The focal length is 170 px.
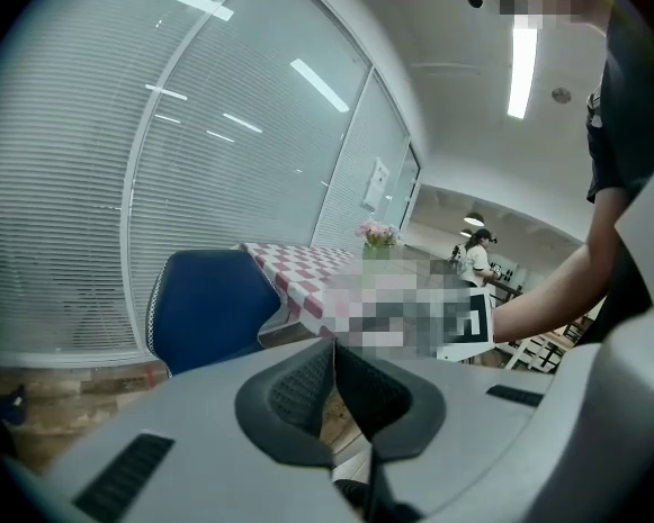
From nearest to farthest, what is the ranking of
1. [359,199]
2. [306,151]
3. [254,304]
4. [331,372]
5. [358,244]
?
1. [331,372]
2. [254,304]
3. [306,151]
4. [359,199]
5. [358,244]

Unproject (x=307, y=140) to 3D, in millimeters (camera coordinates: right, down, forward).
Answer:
(-130, -778, 939)

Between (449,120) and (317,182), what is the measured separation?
130.51 inches

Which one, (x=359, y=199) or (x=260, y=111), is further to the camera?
(x=359, y=199)

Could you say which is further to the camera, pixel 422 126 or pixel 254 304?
pixel 422 126

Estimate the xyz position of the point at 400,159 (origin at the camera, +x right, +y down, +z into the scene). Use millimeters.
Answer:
(927, -1309, 1841)

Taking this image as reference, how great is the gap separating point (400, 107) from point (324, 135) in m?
1.227

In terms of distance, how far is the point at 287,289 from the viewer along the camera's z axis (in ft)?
2.086

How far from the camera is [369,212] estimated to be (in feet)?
5.907

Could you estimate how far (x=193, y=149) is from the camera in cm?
55.3

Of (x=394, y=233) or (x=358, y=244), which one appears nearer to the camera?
(x=394, y=233)

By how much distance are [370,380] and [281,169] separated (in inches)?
42.46

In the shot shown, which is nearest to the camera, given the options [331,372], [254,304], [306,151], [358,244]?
[331,372]

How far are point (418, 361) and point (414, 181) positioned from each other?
3.261 meters

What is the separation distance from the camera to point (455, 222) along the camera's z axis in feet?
12.281

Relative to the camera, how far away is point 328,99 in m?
0.876

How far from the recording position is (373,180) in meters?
1.592

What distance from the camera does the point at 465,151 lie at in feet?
6.918

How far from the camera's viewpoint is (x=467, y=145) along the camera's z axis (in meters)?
2.064

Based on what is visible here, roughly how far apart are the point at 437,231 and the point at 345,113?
455.8 centimetres

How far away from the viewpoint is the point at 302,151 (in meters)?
0.951

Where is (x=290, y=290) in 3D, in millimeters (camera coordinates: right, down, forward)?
(-134, 109, 623)

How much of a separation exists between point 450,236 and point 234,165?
5.286 m
